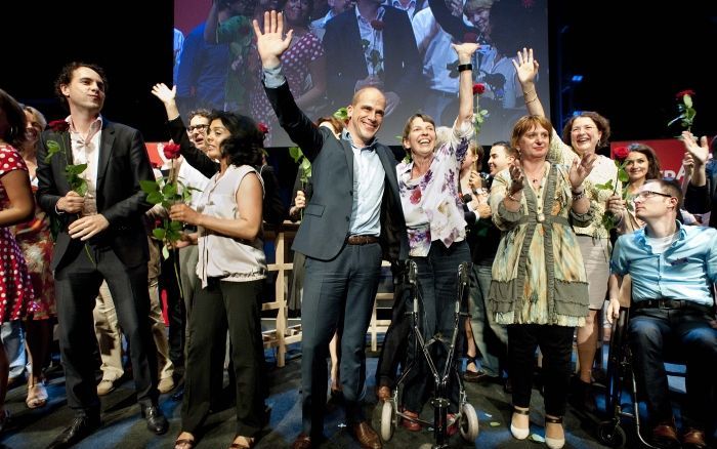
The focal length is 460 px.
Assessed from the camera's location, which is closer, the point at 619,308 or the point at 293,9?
the point at 619,308

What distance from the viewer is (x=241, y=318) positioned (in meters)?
2.32

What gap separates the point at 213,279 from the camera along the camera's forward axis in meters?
2.36

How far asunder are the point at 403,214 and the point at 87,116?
1.87 m

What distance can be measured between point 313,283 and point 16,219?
5.00ft

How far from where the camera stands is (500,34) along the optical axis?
19.9 ft

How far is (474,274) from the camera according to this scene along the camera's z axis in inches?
139

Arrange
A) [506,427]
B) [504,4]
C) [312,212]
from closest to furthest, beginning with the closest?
[312,212] → [506,427] → [504,4]

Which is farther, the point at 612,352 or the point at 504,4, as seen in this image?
the point at 504,4

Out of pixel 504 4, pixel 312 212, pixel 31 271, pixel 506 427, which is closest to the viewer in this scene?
pixel 312 212

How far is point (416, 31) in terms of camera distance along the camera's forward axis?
6148 millimetres

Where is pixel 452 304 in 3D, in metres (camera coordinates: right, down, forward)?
(0.54, 0.47, 2.68)

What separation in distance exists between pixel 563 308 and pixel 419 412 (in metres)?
1.02

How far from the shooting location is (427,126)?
284 cm

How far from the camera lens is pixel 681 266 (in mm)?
2561

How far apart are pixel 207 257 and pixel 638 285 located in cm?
241

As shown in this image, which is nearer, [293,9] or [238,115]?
[238,115]

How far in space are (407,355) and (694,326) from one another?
1.54 metres

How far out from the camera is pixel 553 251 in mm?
2443

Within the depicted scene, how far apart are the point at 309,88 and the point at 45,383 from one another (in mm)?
4422

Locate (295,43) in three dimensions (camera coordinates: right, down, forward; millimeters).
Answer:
(-855, -2454, 6258)

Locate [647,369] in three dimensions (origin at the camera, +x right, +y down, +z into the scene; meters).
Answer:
(1.49, 0.74, 2.37)

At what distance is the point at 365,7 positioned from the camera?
6.09m
